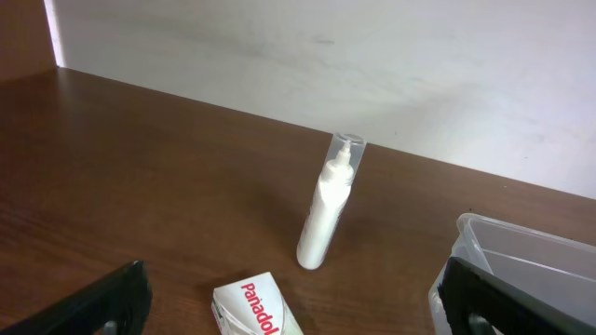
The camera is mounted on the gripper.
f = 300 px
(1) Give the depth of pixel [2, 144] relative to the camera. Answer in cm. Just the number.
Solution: 37.9
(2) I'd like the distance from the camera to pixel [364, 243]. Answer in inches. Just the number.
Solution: 14.4
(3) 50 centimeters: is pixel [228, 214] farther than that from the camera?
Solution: no
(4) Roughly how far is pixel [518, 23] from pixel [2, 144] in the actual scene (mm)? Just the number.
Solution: 780
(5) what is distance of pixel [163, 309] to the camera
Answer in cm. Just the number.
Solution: 24.3
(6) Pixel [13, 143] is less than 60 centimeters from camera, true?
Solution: yes
